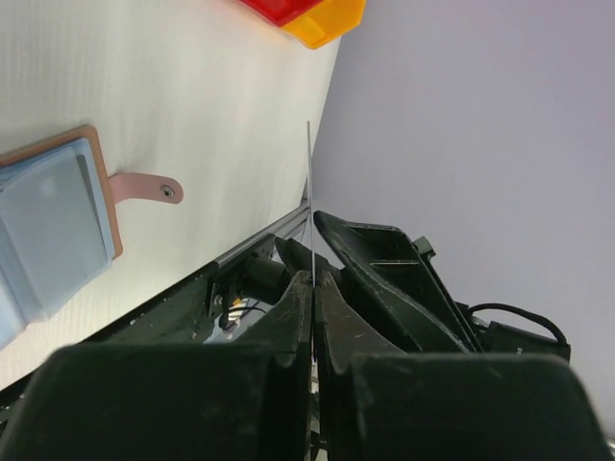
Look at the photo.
Which one is farther, camera-wise: pixel <364, 169> or pixel <164, 437>?
[a] pixel <364, 169>
[b] pixel <164, 437>
Answer: a
In this image, which is closer: pixel <551, 77> or pixel <177, 228>?
[a] pixel <551, 77>
[b] pixel <177, 228>
Answer: b
Range to pixel <432, 20>?
[a] 32cm
[b] 137cm
[c] 66cm
[d] 15cm
Answer: c
